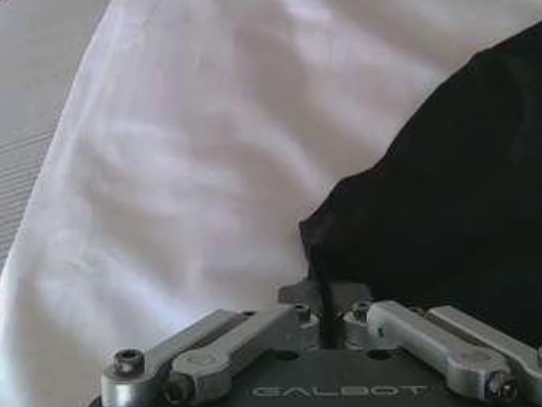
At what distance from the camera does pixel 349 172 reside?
0.913ft

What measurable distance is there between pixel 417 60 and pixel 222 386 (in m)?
0.235

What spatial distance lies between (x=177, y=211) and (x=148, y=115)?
9.7cm

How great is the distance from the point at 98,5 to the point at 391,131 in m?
0.859

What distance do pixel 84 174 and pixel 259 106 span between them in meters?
0.110

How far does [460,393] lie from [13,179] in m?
0.683

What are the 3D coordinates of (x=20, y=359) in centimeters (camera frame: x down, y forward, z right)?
(6.4, 27.1, -10.4)

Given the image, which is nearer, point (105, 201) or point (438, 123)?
point (438, 123)

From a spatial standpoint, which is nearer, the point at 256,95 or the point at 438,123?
the point at 438,123

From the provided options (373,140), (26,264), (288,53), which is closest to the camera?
(373,140)

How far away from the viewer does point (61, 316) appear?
0.918ft

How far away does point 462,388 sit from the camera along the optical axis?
130 millimetres

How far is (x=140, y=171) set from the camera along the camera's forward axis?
33.5cm

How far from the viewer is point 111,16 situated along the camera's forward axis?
56.5 cm

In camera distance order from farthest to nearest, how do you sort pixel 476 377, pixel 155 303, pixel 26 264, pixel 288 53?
pixel 288 53 > pixel 26 264 > pixel 155 303 > pixel 476 377

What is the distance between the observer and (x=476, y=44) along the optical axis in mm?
315

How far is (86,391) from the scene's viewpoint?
242 millimetres

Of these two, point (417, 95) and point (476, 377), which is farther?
point (417, 95)

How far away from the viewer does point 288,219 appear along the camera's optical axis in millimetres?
269

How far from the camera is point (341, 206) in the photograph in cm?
25.9

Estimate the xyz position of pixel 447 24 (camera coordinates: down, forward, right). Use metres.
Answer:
(-0.098, 0.336, 0.097)

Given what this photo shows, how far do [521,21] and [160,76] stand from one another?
0.718 ft

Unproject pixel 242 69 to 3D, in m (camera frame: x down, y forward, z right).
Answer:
(-0.078, 0.366, -0.017)
